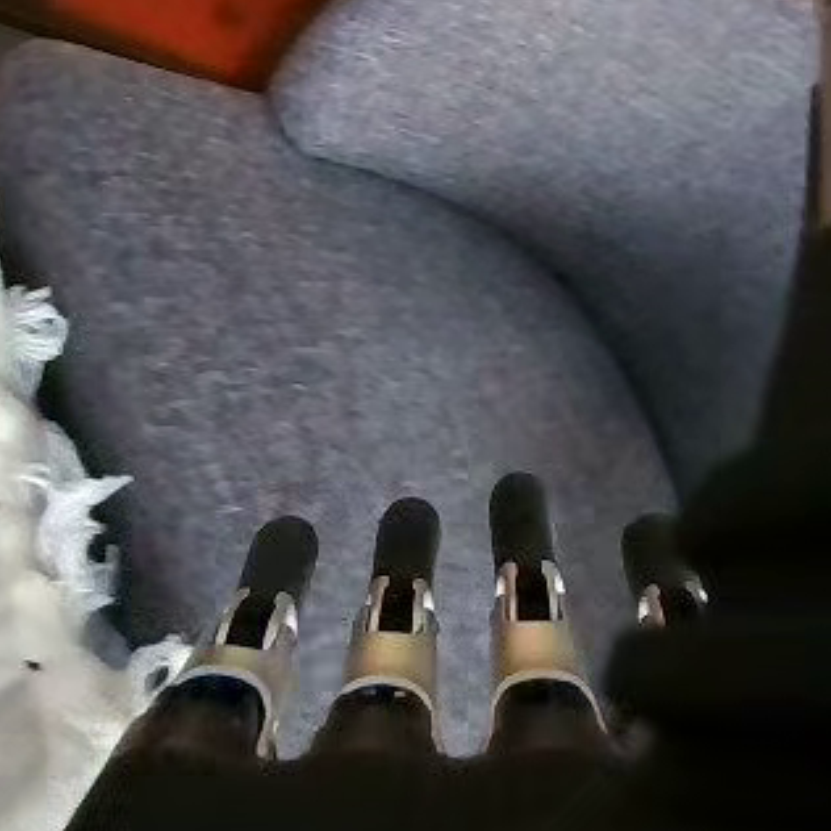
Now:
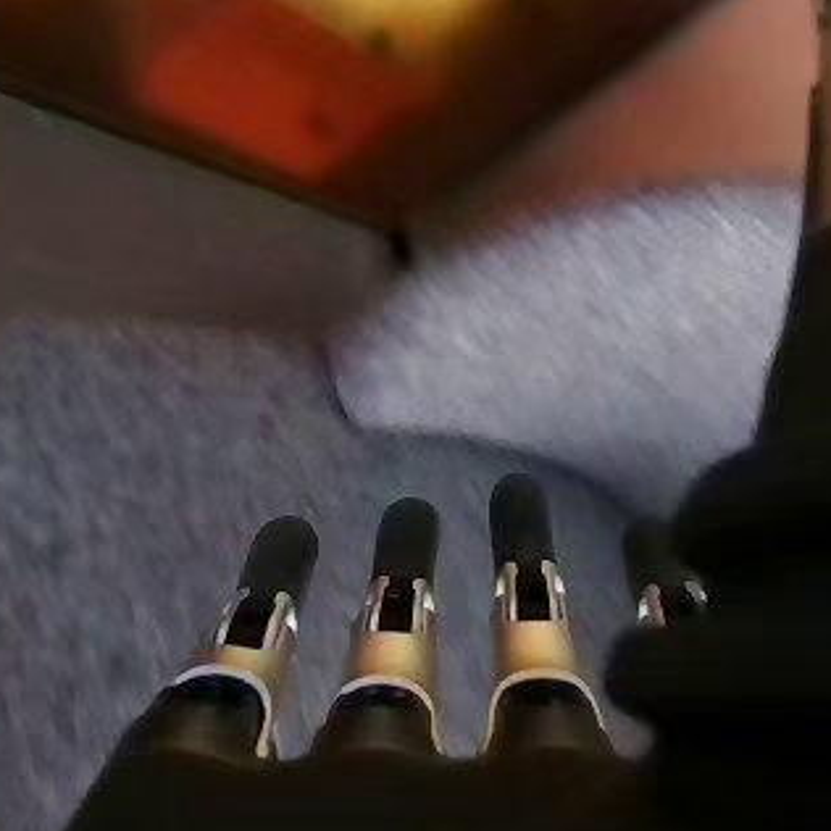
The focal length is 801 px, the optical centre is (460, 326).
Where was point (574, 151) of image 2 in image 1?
hidden
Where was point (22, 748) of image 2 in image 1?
[98, 291]
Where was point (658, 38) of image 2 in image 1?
out of view
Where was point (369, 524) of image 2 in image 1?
[325, 210]
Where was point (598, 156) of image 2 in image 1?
hidden
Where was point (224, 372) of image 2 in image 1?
[192, 96]
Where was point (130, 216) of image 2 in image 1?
hidden
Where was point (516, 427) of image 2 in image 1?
[433, 158]
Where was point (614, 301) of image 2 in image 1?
[488, 18]
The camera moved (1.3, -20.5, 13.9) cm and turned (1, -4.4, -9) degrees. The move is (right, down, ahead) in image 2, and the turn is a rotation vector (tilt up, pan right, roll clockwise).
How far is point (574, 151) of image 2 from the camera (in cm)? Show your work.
Same point in image 1: hidden, so can't triangulate
Estimated depth ≈ 111.5 cm
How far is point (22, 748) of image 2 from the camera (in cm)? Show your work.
Same point in image 1: (98, 291)
Lens distortion: small
Corrected for the turn = (98, 291) rotated by (-1, 4.4, 9) degrees = (178, 256)
Disparity in y = 256 − 748 = -492 px
Pixels from centre = 256 − 326 = -70 px
Depth = (focal length × move down − pixels from centre × move ahead) / disparity = (801 × (-20.5) − (-70) × 13.9) / (-492) = (-16420.5 − (-973)) / (-492) = -15447.5 / (-492) = 31.4 cm
